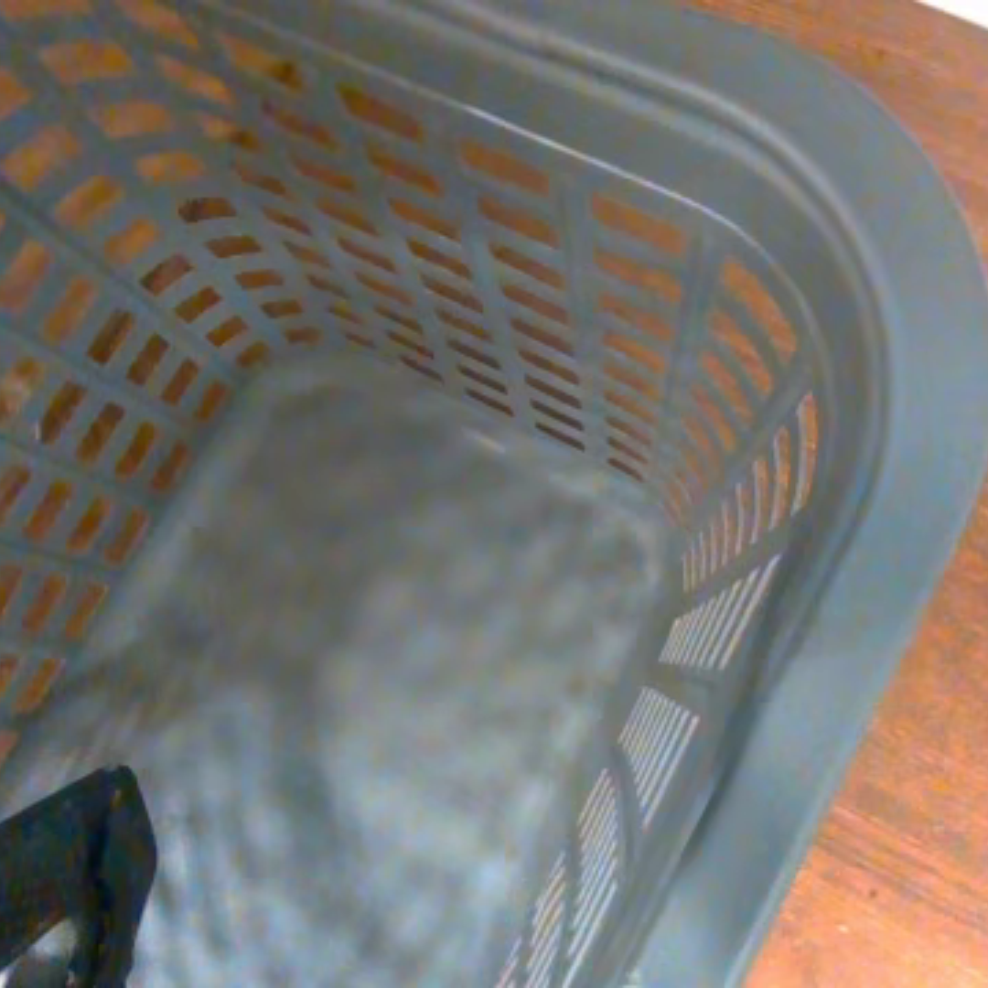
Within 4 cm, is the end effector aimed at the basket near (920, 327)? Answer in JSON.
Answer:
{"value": false}
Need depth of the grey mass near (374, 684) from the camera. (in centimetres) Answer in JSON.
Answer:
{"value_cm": 39.2}
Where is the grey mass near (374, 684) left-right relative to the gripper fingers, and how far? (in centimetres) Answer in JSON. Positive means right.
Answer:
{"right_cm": -9.7}
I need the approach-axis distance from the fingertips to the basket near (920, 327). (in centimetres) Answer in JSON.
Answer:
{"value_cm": 7.2}
